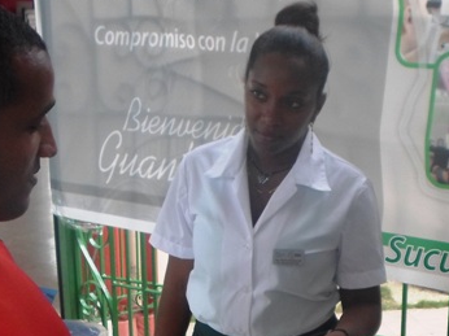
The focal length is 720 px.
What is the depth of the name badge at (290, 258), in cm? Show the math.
Edges: (272, 256), (304, 256)
Physical size ≈ 6.1 cm
Apparent size = 304 - 272 = 32 px
Depth = focal length * physical size / apparent size = 720 * 6.1 / 32 = 137.2 cm
